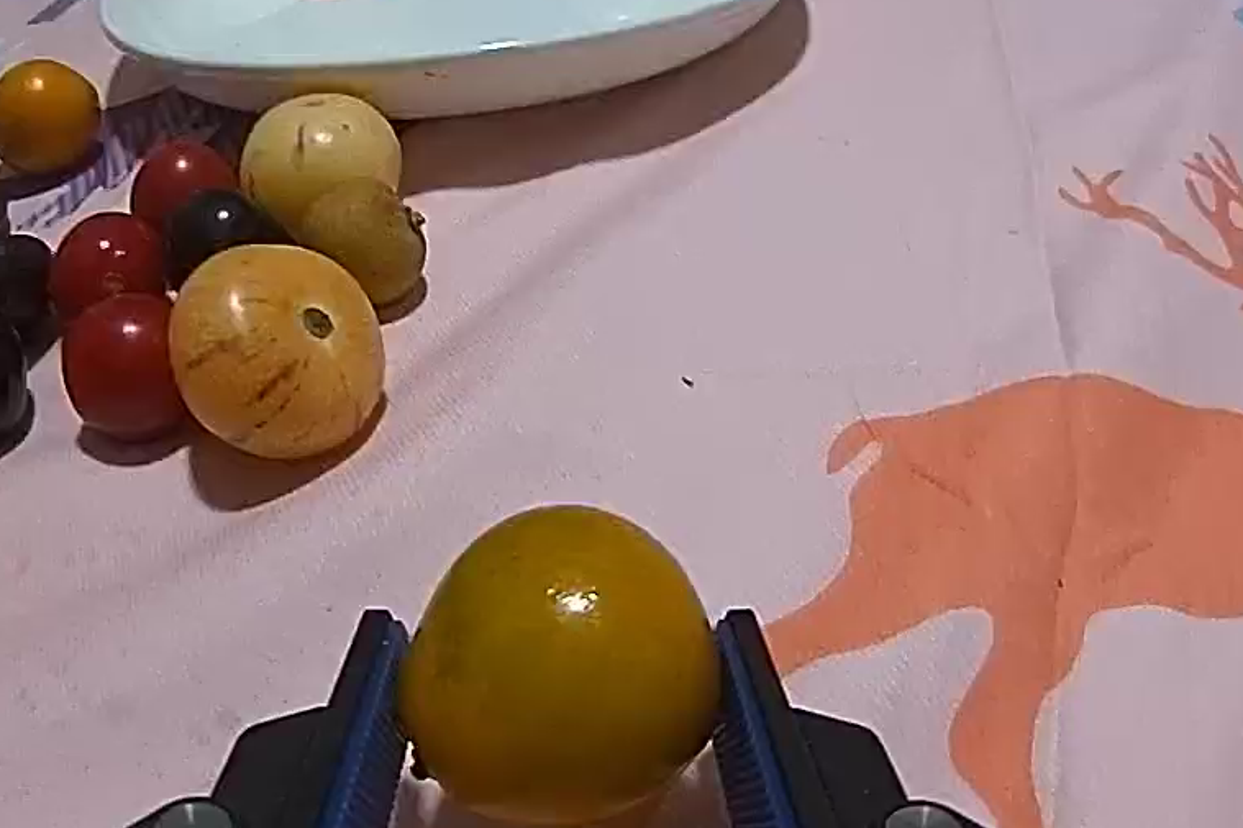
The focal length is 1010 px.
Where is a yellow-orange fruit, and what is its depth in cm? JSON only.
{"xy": [558, 663], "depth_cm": 10.3}
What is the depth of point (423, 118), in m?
0.29
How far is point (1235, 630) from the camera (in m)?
0.14
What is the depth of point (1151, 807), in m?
0.12
